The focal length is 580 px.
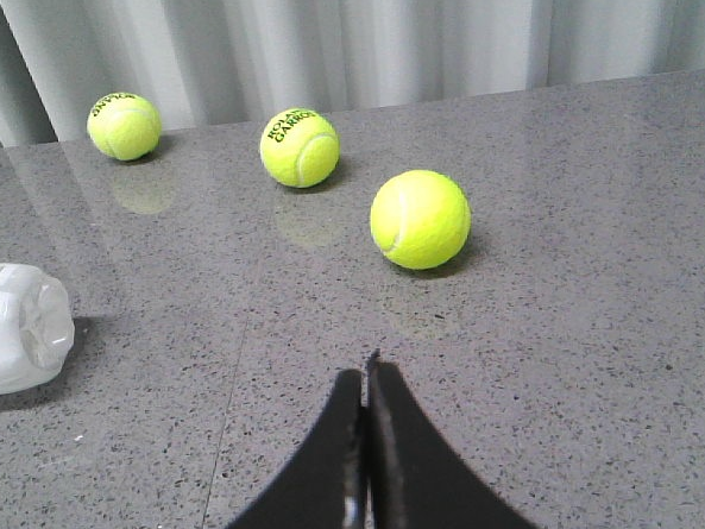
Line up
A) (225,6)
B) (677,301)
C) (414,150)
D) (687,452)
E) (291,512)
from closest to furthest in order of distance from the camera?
1. (291,512)
2. (687,452)
3. (677,301)
4. (414,150)
5. (225,6)

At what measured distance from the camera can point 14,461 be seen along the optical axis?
1.023 ft

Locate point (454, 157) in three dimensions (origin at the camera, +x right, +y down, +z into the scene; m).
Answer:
(0.093, -0.098, 0.531)

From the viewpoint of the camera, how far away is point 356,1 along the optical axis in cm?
60.8

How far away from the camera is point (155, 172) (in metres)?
0.572

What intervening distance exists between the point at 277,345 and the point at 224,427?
0.202 feet

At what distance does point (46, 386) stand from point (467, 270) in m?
0.272

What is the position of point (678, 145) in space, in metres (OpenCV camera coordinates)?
(0.279, -0.102, 0.501)

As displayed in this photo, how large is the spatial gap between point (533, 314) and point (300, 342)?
0.142 meters

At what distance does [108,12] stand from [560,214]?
501mm

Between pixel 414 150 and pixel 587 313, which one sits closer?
pixel 587 313

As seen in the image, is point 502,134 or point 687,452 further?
point 502,134

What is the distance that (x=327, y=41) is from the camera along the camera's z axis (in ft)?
2.087

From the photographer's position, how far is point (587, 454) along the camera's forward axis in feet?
0.907

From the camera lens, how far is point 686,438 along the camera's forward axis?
27.8 centimetres

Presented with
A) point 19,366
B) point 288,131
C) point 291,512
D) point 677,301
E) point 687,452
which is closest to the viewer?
point 291,512

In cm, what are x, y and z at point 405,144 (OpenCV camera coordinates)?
(5.2, -11.6, 56.3)

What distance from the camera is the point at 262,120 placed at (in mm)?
689

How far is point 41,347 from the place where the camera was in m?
0.344

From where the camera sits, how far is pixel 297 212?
48.3 cm

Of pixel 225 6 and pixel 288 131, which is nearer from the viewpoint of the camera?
pixel 288 131

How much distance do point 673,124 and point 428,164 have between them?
22.7 cm
